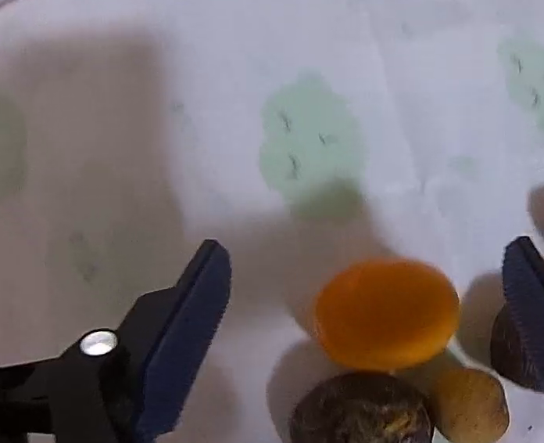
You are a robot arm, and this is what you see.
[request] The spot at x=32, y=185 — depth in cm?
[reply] approximately 19.2 centimetres
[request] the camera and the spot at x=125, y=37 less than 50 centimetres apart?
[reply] yes
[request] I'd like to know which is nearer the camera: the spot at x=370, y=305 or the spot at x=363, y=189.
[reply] the spot at x=370, y=305
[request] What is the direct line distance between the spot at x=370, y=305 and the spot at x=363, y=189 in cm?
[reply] approximately 6.4 centimetres
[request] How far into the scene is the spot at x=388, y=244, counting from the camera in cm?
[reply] approximately 17.6 centimetres
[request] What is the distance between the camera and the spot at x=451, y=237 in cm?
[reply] approximately 17.5 centimetres
